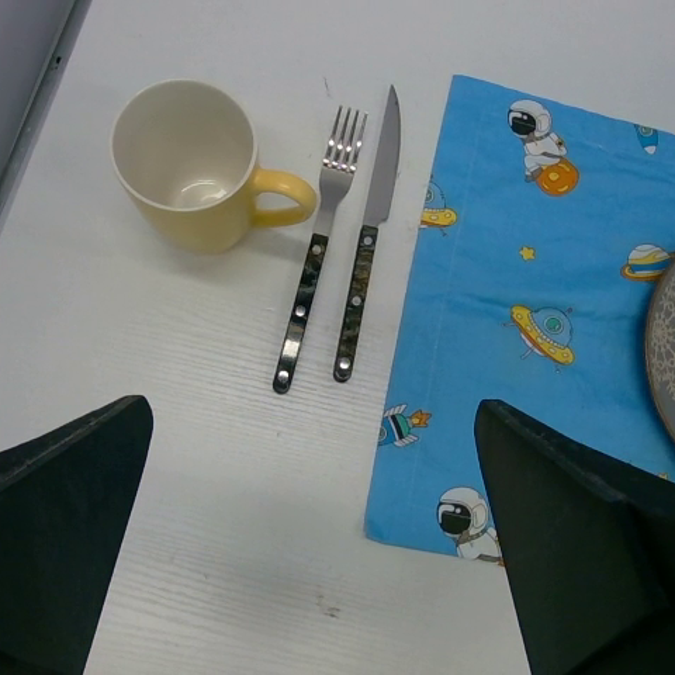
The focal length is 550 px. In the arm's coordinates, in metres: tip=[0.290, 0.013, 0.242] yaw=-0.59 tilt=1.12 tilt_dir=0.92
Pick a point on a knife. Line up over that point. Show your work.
Knife: at (367, 239)
Going straight down, the gripper lands at: (285, 448)
Error right in the image ≈ 0.055 m
Error up in the image ≈ 0.149 m
Image right, in the arm's axes = (cos(yaw), sin(yaw)) = (cos(-0.59), sin(-0.59)) = (0.831, -0.556)
Image up, in the arm's axes = (-sin(yaw), cos(yaw)) = (0.556, 0.831)
Move = error right × image right + error up × image up = 0.055 × (0.831, -0.556) + 0.149 × (0.556, 0.831) = (0.129, 0.093) m
Goal = tip + move = (0.290, 0.013) + (0.129, 0.093) = (0.419, 0.106) m
Distance to move = √(0.129² + 0.093²) = 0.159 m
Lined up before the move (within 0.02 m)? 0.159 ≥ 0.02, so no
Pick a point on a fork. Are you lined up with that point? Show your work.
Fork: at (314, 246)
Going straight down, the gripper lands at: (285, 448)
Error right in the image ≈ 0.017 m
Error up in the image ≈ 0.140 m
Image right, in the arm's axes = (cos(yaw), sin(yaw)) = (cos(-0.59), sin(-0.59)) = (0.831, -0.556)
Image up, in the arm's axes = (-sin(yaw), cos(yaw)) = (0.556, 0.831)
Move = error right × image right + error up × image up = 0.017 × (0.831, -0.556) + 0.140 × (0.556, 0.831) = (0.092, 0.107) m
Goal = tip + move = (0.290, 0.013) + (0.092, 0.107) = (0.382, 0.120) m
Distance to move = √(0.092² + 0.107²) = 0.141 m
Lined up (within 0.02 m)? 0.141 ≥ 0.02, so no
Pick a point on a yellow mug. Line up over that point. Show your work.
Yellow mug: at (191, 168)
Going straight down, the gripper lands at: (285, 448)
Error right in the image ≈ -0.070 m
Error up in the image ≈ 0.189 m
Image right, in the arm's axes = (cos(yaw), sin(yaw)) = (cos(-0.59), sin(-0.59)) = (0.831, -0.556)
Image up, in the arm's axes = (-sin(yaw), cos(yaw)) = (0.556, 0.831)
Move = error right × image right + error up × image up = -0.070 × (0.831, -0.556) + 0.189 × (0.556, 0.831) = (0.047, 0.196) m
Goal = tip + move = (0.290, 0.013) + (0.047, 0.196) = (0.337, 0.209) m
Distance to move = √(0.047² + 0.196²) = 0.202 m
Lined up before the move (within 0.02 m)? 0.202 ≥ 0.02, so no
